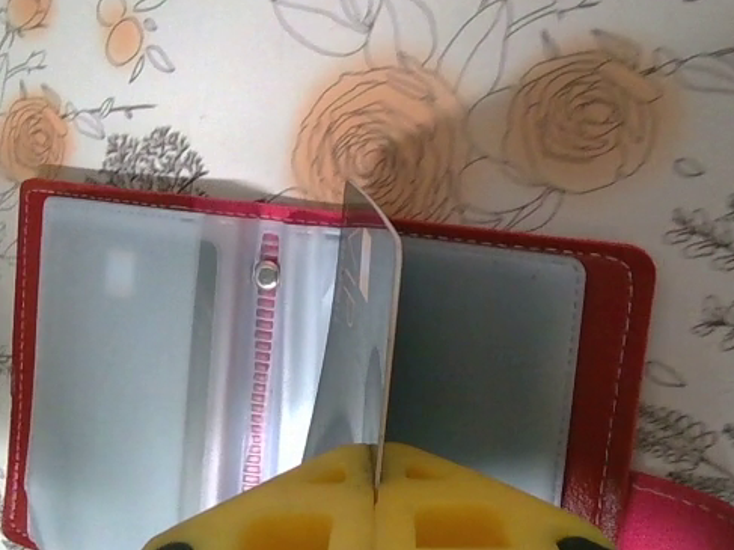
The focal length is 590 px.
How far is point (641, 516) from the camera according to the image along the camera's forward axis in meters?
0.107

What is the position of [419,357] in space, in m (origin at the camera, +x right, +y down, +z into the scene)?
(0.010, 0.016, 0.117)

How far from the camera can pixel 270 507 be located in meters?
0.073

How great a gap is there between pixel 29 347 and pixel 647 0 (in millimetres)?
169

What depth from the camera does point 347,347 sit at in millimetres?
112

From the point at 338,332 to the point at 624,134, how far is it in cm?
6.6

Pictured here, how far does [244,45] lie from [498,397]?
96 millimetres

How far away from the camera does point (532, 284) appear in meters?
0.107

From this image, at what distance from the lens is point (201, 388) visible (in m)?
0.138

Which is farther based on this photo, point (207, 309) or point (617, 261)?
point (207, 309)

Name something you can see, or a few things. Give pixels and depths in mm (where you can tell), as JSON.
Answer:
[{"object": "red wallet", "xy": [483, 354], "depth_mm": 111}, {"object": "thin clear sleeve", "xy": [365, 324]}]

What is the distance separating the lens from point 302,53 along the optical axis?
0.129m

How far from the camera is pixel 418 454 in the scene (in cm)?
8.6

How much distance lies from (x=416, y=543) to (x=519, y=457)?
51 millimetres

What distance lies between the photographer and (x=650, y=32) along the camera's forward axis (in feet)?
0.333

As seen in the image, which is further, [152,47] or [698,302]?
[152,47]

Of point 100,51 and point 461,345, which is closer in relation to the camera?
point 461,345

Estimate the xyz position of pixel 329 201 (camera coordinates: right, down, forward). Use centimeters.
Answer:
(-0.8, -1.6, 13.0)
